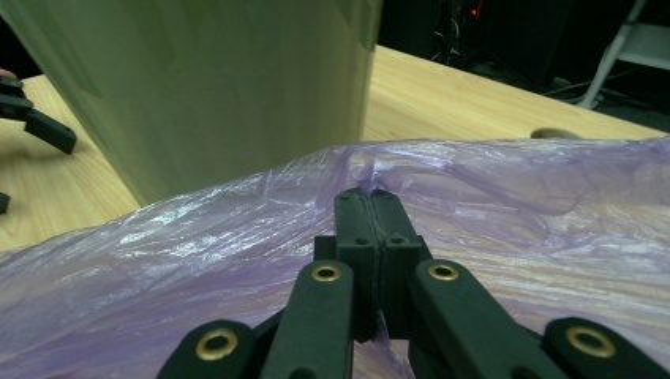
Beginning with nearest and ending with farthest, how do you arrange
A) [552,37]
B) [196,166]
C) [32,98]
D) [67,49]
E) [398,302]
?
[398,302]
[67,49]
[196,166]
[32,98]
[552,37]

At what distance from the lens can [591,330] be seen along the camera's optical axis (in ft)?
0.177

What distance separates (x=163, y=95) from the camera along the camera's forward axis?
0.149 metres

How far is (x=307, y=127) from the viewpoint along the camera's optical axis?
18.5cm

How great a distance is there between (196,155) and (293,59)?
0.228ft

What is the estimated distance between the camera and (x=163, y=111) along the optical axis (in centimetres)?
15.4

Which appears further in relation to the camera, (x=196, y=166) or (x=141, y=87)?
(x=196, y=166)

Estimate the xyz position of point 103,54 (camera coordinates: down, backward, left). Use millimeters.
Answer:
(-53, -135, 91)

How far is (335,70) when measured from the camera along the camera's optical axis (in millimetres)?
172

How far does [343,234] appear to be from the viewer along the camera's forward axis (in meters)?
0.082

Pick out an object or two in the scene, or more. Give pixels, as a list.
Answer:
- bag (474, 206)

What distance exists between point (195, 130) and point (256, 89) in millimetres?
36

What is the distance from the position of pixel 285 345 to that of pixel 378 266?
33 mm

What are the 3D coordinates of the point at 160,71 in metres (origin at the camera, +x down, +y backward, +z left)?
(-0.048, -0.141, 0.072)

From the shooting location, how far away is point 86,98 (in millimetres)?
155

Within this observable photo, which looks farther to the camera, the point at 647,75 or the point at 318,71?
the point at 647,75

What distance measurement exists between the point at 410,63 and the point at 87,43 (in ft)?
1.315

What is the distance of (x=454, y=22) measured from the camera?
1.718 metres
